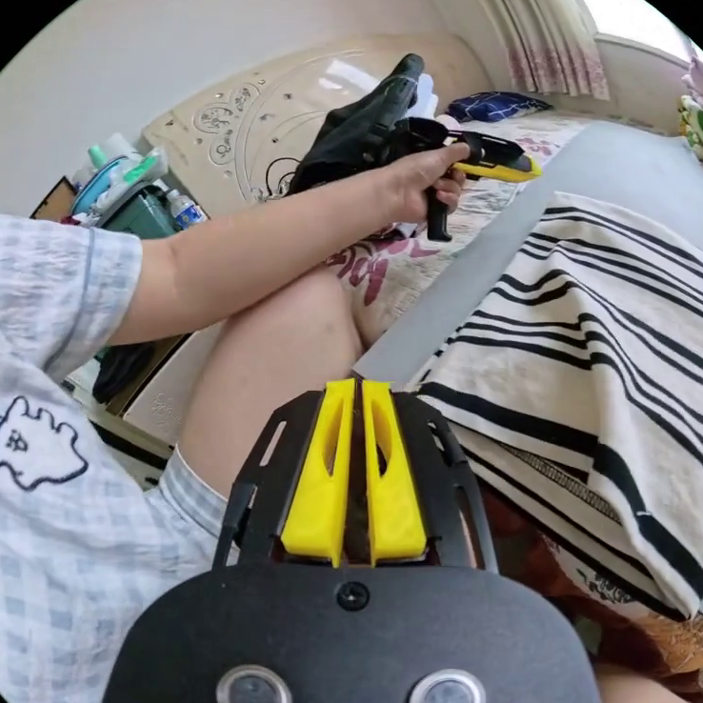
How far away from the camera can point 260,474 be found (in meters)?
0.074

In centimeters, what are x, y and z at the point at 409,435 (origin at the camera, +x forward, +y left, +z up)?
(8.6, -2.0, -2.8)

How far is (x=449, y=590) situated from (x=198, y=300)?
0.228m

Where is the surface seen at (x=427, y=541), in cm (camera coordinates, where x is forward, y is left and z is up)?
(5.5, -1.9, -4.6)

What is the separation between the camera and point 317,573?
0.138 feet

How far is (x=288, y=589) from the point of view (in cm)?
3.9

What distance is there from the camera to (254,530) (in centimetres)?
5.6

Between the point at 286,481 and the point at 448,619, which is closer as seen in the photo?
the point at 448,619

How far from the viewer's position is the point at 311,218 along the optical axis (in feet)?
0.679

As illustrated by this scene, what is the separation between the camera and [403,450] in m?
0.081

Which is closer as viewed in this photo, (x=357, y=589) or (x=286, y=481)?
(x=357, y=589)

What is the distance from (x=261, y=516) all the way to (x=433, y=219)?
11.02 inches

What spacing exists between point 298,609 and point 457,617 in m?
0.031

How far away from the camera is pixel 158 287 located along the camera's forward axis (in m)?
0.171

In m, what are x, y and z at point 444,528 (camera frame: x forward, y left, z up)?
(0.055, -0.024, -0.043)

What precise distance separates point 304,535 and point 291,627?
0.96 inches

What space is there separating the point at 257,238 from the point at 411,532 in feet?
0.693

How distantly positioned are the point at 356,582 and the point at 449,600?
0.019 metres

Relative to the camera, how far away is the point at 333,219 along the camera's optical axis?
0.214 metres

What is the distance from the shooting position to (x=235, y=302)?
21.4cm
